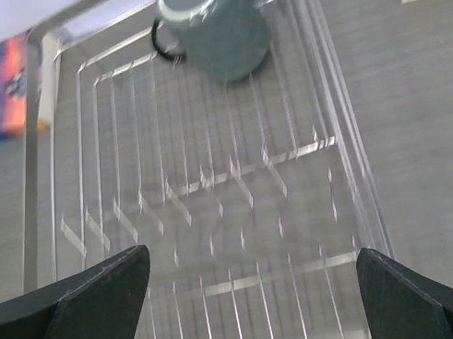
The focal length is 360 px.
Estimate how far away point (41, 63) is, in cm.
50.9
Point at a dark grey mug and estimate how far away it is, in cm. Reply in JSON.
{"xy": [222, 32], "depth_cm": 32.9}
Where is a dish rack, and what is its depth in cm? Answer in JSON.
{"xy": [241, 181], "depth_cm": 38.9}
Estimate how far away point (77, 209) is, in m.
0.464
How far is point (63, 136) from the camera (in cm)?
50.5
